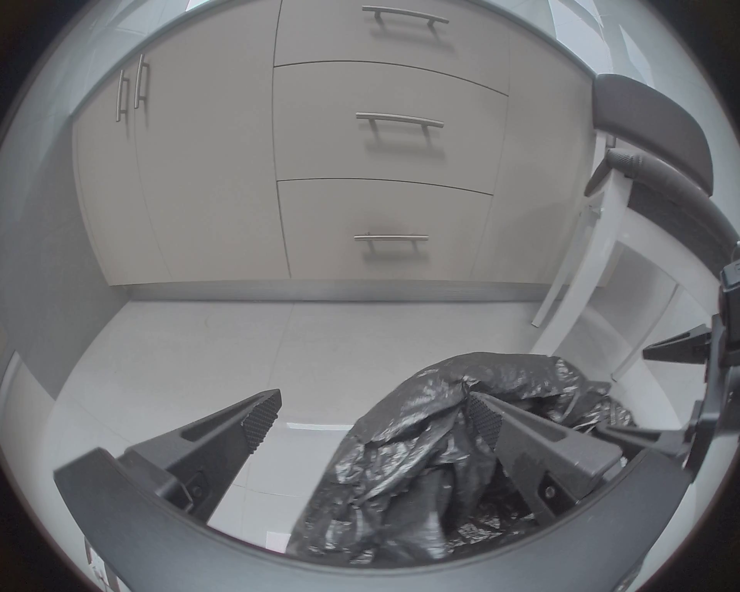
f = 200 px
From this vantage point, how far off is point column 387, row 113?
Roughly 0.274 meters.

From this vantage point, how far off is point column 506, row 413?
Roughly 0.062 meters.

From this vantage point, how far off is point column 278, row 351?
Roughly 0.420 meters.

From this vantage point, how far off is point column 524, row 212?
Roughly 0.389 meters.

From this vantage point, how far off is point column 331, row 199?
Roughly 0.363 meters.

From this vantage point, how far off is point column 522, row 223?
Roughly 0.406 meters.

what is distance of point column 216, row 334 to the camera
Roughly 0.437 meters.

